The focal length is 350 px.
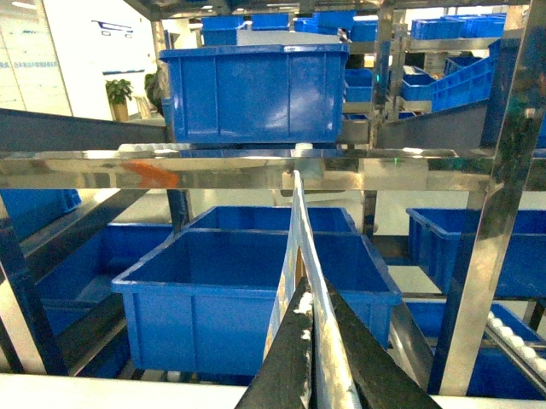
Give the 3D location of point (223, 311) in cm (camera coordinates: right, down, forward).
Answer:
(-9.5, 16.4, 55.3)

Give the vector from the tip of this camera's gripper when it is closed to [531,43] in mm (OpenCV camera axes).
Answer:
(215, -173, 207)

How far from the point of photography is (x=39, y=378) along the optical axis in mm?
519

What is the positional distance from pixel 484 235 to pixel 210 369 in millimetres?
469

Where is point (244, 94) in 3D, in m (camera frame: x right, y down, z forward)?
(-0.069, -0.214, 0.632)

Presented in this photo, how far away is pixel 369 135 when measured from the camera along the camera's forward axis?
3.377ft

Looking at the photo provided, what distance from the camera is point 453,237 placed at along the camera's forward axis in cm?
84.8

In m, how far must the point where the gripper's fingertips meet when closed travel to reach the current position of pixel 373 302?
0.457

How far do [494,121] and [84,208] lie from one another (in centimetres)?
78.5

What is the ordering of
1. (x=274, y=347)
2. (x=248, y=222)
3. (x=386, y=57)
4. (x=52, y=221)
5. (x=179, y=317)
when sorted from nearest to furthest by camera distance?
1. (x=274, y=347)
2. (x=179, y=317)
3. (x=52, y=221)
4. (x=386, y=57)
5. (x=248, y=222)

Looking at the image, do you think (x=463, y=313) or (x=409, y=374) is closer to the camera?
(x=463, y=313)

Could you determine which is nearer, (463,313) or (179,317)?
(463,313)

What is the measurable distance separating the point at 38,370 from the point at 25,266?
0.180m

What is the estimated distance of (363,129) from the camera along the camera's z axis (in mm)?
1034

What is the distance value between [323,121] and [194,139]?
0.813 feet

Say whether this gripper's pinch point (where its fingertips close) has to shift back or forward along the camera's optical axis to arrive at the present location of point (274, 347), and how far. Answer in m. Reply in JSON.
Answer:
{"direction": "back", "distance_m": 0.030}

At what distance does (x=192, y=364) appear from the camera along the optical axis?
58.0 centimetres

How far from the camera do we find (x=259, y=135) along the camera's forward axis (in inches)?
25.64

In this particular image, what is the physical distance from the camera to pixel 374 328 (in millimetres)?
548

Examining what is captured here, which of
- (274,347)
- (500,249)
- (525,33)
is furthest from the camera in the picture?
(500,249)

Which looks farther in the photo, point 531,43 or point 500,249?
point 500,249

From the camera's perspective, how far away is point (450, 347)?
45.4 cm

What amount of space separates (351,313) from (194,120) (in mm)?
633

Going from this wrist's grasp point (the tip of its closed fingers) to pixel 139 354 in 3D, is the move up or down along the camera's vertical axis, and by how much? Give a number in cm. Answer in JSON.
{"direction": "down", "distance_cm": 22.7}

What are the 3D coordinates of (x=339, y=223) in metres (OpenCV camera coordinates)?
(0.184, 0.042, 1.087)

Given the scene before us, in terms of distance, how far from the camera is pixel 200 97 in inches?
25.25

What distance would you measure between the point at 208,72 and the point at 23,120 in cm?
31.0
